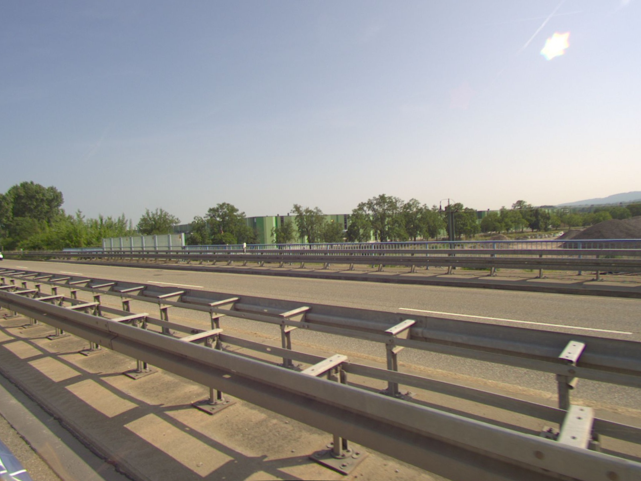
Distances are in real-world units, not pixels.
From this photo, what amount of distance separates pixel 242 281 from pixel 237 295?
167 inches

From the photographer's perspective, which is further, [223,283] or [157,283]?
[157,283]

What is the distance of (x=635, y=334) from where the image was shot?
642 centimetres

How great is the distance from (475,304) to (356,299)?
2880mm

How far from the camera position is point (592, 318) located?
7.63 meters

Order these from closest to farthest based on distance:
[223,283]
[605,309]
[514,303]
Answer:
1. [605,309]
2. [514,303]
3. [223,283]

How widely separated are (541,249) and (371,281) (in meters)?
5.31

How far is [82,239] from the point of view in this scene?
4783 cm

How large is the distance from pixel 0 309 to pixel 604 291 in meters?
14.1

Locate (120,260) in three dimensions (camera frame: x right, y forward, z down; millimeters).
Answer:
(-16096, 31414, 1576)

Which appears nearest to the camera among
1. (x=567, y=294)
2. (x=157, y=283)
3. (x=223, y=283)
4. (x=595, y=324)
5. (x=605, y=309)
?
(x=595, y=324)

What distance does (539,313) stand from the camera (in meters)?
8.34

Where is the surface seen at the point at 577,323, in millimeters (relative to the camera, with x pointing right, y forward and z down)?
(4470, 7187, 1406)

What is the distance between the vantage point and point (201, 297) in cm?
1157

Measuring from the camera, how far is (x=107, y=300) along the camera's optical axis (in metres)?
11.5

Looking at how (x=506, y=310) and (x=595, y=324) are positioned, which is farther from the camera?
(x=506, y=310)

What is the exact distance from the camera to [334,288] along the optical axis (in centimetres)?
1278

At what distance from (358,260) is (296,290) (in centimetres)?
372

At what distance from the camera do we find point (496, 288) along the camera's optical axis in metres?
11.6

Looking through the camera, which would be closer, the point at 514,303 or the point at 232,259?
the point at 514,303

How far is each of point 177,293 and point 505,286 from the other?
390 inches

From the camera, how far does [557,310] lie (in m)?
8.32

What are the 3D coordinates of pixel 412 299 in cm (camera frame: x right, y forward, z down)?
(232, 1030, 145)
